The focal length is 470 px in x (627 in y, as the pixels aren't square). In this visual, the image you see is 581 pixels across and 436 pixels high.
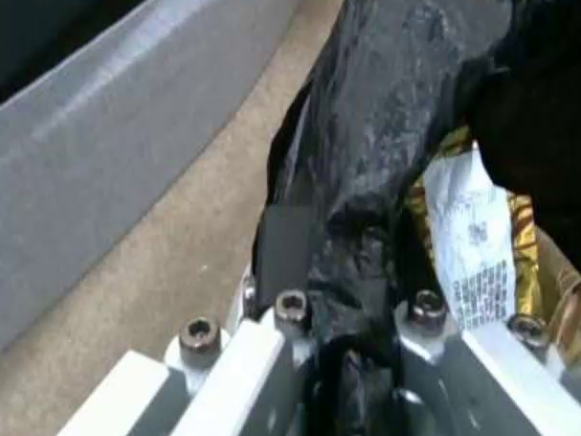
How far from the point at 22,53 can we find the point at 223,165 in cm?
28.4

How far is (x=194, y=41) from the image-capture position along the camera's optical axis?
55.4cm

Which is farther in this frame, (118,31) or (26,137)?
(118,31)

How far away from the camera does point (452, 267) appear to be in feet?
0.52

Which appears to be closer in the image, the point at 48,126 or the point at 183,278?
the point at 48,126

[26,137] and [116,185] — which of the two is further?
[116,185]

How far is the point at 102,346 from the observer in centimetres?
51.6

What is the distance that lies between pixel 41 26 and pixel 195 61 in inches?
7.31

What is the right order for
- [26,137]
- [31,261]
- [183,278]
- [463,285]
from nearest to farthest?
[463,285] → [26,137] → [31,261] → [183,278]

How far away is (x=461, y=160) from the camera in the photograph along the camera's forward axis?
155 millimetres

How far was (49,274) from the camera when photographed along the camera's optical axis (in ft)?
1.67

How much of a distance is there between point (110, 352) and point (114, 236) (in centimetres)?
10.9

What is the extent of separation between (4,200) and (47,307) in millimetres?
133

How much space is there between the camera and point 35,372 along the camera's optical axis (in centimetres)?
49.7

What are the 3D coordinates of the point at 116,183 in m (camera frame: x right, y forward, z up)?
(-0.201, 0.535, 0.030)

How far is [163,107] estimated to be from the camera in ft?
1.81

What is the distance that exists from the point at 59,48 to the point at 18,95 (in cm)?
5.2

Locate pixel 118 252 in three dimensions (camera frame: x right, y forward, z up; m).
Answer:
(-0.212, 0.574, -0.032)

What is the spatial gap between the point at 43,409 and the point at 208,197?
0.26 meters

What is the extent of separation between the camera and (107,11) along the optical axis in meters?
0.48

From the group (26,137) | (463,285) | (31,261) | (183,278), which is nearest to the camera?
(463,285)

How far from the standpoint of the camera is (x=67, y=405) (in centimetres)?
48.3

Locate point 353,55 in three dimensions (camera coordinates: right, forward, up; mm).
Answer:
(15, 111, 29)
